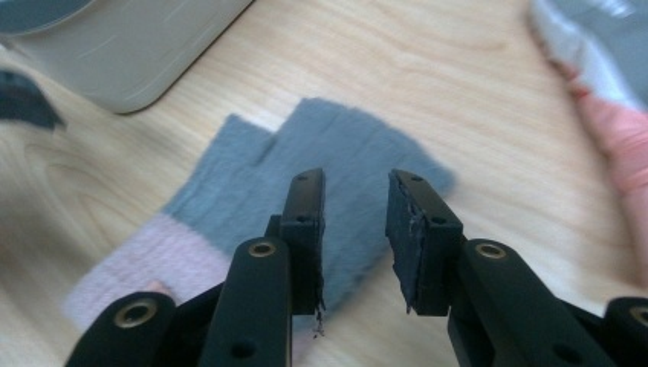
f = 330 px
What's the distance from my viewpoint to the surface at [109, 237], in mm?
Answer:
It's roughly 186 mm from the lens.
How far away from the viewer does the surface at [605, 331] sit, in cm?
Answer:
Around 5.8 cm.
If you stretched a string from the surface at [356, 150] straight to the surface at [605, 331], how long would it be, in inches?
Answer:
Estimated: 5.1 in.
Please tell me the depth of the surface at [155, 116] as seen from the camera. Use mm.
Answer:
Depth: 220 mm.
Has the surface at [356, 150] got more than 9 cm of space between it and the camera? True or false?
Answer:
true
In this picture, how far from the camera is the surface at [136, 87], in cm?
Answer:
20.6 cm.
